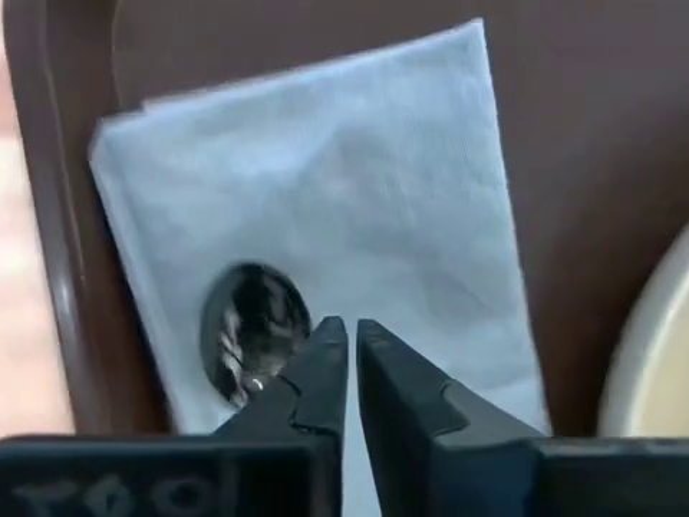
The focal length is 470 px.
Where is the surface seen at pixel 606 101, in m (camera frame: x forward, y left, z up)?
(0.168, -0.091, 0.055)

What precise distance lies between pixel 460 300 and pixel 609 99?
89 mm

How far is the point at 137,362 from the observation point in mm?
137

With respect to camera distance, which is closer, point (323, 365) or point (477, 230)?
point (323, 365)

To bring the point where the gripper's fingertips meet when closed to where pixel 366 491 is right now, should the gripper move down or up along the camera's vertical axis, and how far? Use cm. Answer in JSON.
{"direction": "down", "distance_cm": 5.9}

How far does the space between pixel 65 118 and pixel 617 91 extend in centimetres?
17.9

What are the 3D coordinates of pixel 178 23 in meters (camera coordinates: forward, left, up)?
(0.137, 0.050, 0.071)

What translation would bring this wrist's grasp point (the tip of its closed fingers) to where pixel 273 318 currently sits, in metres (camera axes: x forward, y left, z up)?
(0.028, 0.024, 0.002)

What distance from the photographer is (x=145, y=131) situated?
130 mm

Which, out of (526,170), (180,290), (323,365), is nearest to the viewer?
(323,365)

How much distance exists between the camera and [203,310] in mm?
138

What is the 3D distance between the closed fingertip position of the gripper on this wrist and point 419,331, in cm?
4.9

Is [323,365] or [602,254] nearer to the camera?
[323,365]

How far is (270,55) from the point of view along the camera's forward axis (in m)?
0.144

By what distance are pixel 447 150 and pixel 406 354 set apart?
84 mm

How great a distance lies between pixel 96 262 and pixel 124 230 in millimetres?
12

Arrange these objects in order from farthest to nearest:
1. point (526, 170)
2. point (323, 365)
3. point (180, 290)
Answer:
point (526, 170) > point (180, 290) > point (323, 365)

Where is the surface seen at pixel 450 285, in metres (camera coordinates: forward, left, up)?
(0.154, -0.034, -0.009)

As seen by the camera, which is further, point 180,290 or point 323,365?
point 180,290

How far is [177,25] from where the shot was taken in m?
0.137

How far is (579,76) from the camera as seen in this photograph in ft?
0.539

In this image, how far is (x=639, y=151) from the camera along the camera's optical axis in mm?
173

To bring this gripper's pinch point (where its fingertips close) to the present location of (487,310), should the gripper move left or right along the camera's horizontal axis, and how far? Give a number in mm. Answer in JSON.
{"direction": "right", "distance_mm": 45}

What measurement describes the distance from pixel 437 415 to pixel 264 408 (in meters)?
0.024

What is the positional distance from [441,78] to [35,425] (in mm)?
171

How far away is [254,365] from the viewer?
0.137 m

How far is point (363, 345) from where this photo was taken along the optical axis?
0.297 ft
